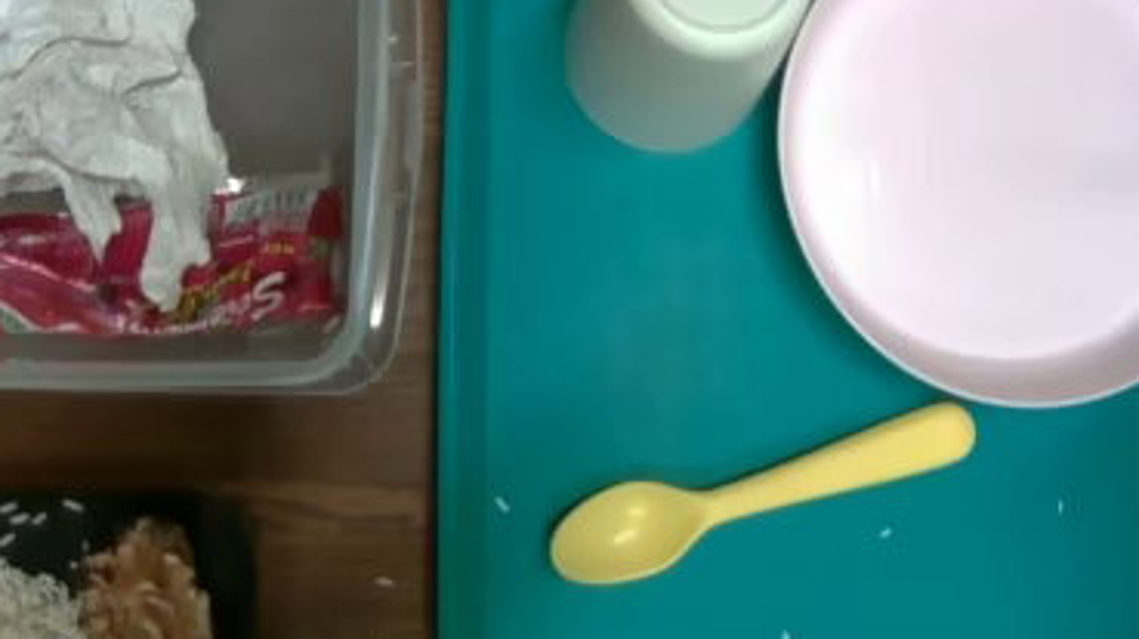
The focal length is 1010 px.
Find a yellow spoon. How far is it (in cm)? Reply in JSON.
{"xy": [631, 529], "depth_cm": 35.0}
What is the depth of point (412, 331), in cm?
35.9
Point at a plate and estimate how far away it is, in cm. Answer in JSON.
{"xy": [1029, 112], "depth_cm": 37.5}
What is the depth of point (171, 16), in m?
0.32
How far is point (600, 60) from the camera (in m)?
0.33
